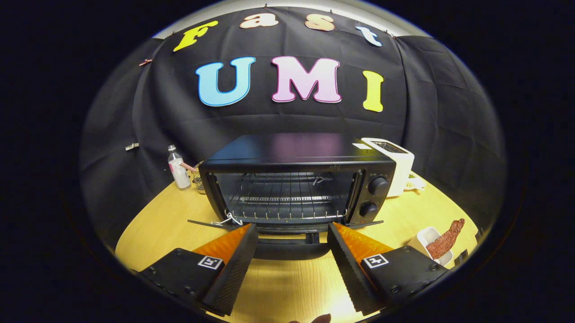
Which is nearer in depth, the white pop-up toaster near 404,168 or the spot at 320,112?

the white pop-up toaster near 404,168

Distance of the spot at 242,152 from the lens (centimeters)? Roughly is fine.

around 25 centimeters

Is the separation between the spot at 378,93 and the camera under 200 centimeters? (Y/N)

Y

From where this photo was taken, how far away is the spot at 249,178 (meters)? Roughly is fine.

around 0.41 meters

